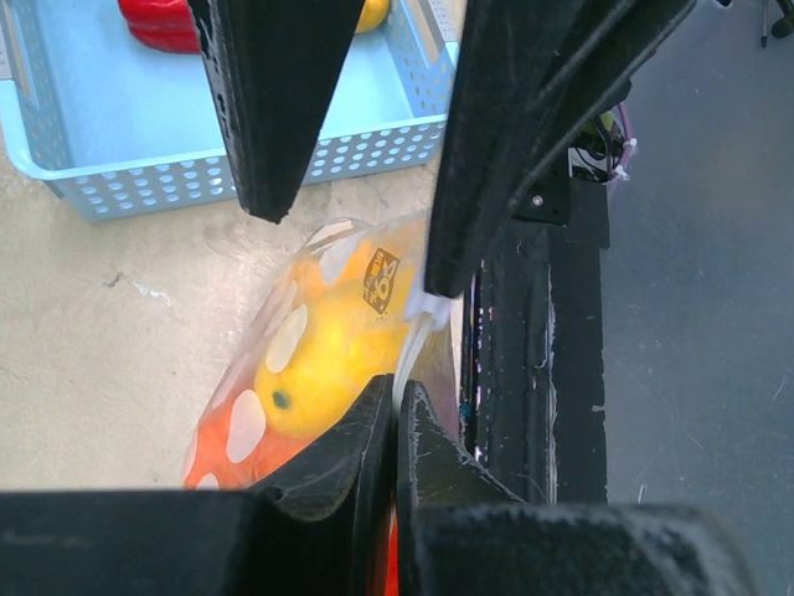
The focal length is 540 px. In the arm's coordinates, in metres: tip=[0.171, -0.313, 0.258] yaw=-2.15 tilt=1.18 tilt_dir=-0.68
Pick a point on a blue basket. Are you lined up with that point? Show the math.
Blue basket: pixel (88, 87)
Where the gripper would land, going straight down: (327, 446)
Gap right in the image ≈ -0.192 m
Gap up in the image ≈ 0.252 m
Image right, in the arm's axes = (cos(yaw), sin(yaw)) = (cos(-2.15), sin(-2.15)) = (-0.547, -0.837)
Image up, in the arm's axes = (-sin(yaw), cos(yaw)) = (0.837, -0.547)
Move = gap right × image right + gap up × image up = -0.192 × (-0.547, -0.837) + 0.252 × (0.837, -0.547) = (0.316, 0.023) m
Goal = tip + move = (0.171, -0.313) + (0.316, 0.023) = (0.487, -0.290) m
Distance to move = √(0.316² + 0.023²) = 0.317 m
Lined up (within 0.02 m)? 0.317 ≥ 0.02, so no
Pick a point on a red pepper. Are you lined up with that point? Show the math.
Red pepper: pixel (169, 25)
Where the gripper would land, going straight down: (327, 446)
Gap right in the image ≈ -0.137 m
Gap up in the image ≈ 0.292 m
Image right, in the arm's axes = (cos(yaw), sin(yaw)) = (cos(-2.15), sin(-2.15)) = (-0.547, -0.837)
Image up, in the arm's axes = (-sin(yaw), cos(yaw)) = (0.837, -0.547)
Move = gap right × image right + gap up × image up = -0.137 × (-0.547, -0.837) + 0.292 × (0.837, -0.547) = (0.319, -0.045) m
Goal = tip + move = (0.171, -0.313) + (0.319, -0.045) = (0.490, -0.358) m
Distance to move = √(0.319² + (-0.045)²) = 0.322 m
Lined up (within 0.02 m)? 0.322 ≥ 0.02, so no
